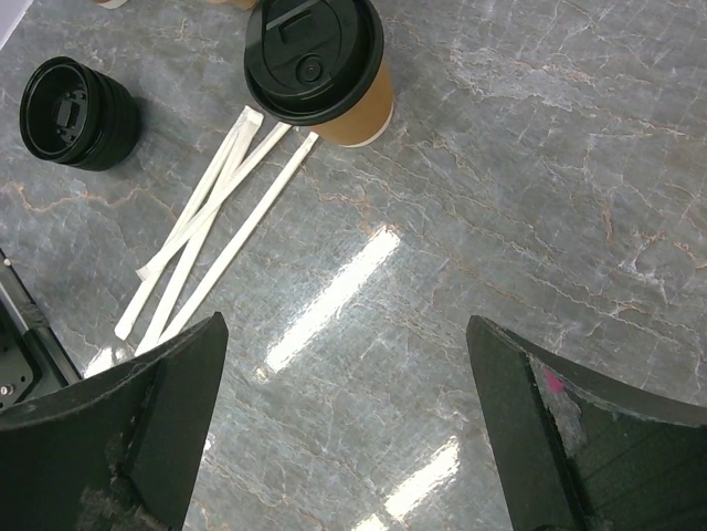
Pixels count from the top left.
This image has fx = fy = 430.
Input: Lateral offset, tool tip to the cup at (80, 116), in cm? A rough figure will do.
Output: Left 24 centimeters.
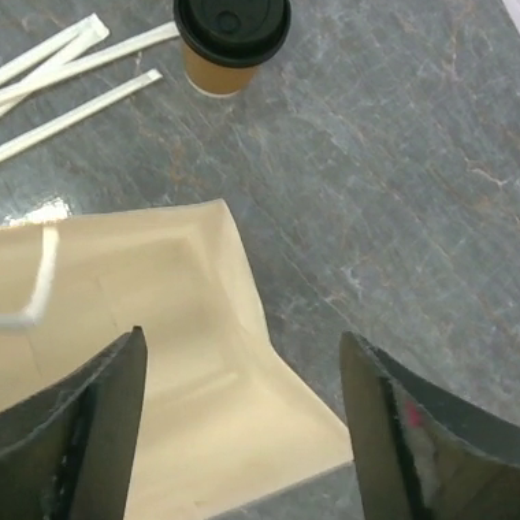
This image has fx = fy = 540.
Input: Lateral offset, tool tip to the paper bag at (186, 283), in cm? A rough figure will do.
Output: Left 5 centimeters.
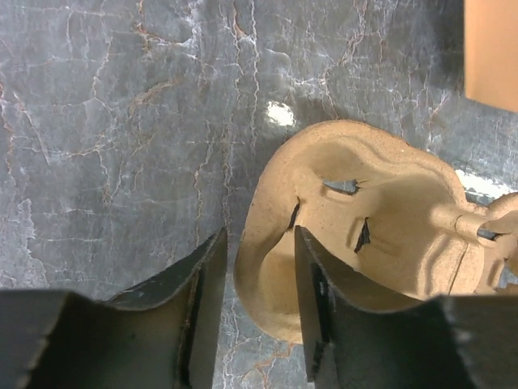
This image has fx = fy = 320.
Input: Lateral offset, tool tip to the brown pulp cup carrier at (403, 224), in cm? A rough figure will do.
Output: Right 7 centimeters.
